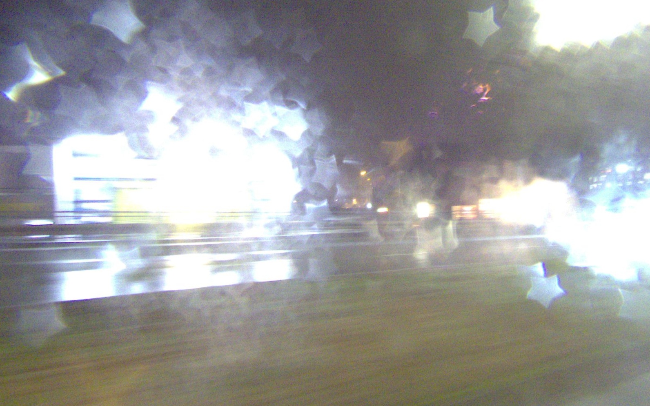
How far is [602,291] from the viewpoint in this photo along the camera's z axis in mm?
6023

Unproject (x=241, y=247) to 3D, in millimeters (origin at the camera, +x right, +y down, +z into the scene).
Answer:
(-2829, 1442, 13888)

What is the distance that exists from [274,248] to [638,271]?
1031cm

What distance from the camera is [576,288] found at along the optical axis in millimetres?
6301

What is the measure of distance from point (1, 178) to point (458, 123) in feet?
83.0

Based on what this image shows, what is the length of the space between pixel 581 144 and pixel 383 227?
16.9 metres

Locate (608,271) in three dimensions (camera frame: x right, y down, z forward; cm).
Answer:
(560, 131, 765)

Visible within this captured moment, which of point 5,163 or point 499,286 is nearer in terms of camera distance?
point 499,286

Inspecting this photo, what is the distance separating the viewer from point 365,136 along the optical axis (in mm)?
16788

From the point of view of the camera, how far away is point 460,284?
22.4ft

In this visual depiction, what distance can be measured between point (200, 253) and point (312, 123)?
6036mm

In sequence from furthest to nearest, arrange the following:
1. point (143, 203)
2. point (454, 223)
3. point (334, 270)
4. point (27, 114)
1. point (143, 203)
2. point (27, 114)
3. point (454, 223)
4. point (334, 270)

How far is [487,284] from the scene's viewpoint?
681 cm

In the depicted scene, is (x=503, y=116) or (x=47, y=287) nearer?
(x=503, y=116)

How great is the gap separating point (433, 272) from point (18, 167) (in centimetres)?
2436

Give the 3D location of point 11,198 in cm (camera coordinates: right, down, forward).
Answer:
(-1614, -20, 2169)

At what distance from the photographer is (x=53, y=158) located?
76.5 ft

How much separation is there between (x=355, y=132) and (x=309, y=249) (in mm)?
5113

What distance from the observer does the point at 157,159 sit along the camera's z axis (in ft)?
89.9

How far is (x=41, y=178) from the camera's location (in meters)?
23.2

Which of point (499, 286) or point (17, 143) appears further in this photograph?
point (17, 143)

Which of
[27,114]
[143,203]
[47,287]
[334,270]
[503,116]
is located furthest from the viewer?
[143,203]

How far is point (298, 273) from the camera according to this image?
8719mm
